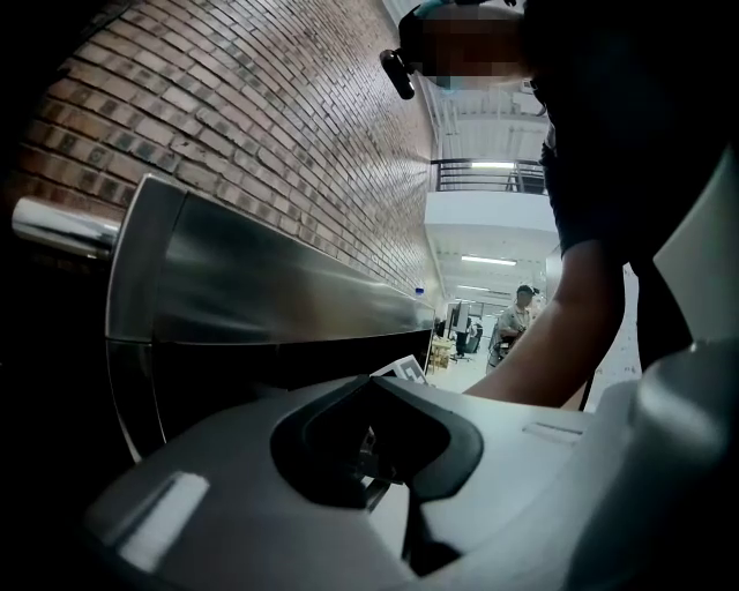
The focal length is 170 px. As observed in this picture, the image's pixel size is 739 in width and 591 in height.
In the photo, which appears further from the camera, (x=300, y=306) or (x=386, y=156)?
(x=386, y=156)

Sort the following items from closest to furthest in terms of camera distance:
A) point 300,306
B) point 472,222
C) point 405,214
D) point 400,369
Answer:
point 300,306 < point 400,369 < point 405,214 < point 472,222

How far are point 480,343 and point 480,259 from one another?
112.68 inches

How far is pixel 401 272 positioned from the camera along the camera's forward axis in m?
1.912

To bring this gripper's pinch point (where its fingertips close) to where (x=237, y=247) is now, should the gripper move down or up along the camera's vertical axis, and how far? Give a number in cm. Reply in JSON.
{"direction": "up", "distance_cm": 8.0}

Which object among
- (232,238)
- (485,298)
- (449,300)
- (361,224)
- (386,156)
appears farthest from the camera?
(449,300)

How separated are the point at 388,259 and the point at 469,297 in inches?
184.74

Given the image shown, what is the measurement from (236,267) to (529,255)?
408.8 centimetres

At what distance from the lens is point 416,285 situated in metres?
2.620

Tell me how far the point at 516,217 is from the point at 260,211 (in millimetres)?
2971

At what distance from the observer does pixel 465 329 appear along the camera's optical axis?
4.555 metres

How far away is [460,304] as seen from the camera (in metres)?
4.744

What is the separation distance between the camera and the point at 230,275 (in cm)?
8.4

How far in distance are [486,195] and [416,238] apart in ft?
4.488

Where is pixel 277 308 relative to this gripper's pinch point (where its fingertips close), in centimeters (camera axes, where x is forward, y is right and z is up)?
(0.5, -7.2, 4.3)

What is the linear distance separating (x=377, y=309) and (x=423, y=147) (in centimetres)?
313.7

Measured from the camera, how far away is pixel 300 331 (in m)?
0.134

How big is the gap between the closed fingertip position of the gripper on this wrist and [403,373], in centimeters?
9.4

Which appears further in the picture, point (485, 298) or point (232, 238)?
point (485, 298)

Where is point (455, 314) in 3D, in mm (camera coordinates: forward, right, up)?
(4741, 2509, -601)

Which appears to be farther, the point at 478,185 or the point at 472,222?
the point at 478,185

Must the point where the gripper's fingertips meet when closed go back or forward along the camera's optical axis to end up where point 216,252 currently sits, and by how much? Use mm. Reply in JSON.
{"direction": "back", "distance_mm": 34}

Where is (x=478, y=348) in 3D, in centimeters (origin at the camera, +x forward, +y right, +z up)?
(471.1, 335.5, -166.3)

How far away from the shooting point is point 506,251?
2757mm

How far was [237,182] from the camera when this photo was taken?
40.7 cm

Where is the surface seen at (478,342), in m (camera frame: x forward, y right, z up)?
(4.699, 3.329, -1.474)

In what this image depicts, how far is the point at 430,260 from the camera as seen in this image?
3.437 meters
